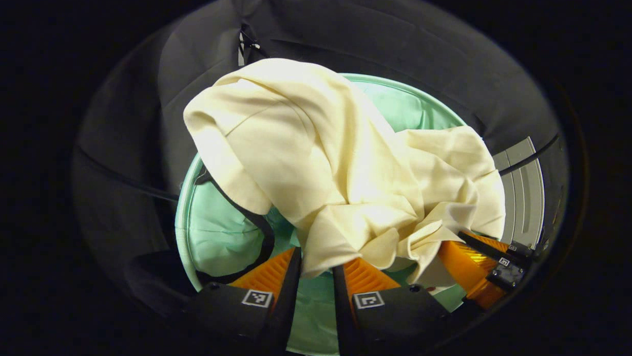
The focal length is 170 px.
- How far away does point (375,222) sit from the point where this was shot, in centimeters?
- 14.6 centimeters
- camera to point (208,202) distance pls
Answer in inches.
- 4.7 inches
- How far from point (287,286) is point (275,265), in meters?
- 0.028 meters
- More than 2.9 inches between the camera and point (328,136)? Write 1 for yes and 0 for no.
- 1
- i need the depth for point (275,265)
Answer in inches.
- 3.9 inches
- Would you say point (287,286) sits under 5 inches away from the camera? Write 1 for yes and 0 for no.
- 1
